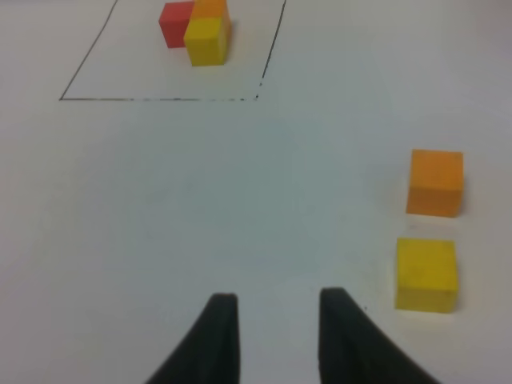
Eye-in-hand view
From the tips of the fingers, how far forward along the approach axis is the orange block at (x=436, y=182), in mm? 265 millimetres
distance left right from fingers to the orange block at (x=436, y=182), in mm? right: 143 millimetres
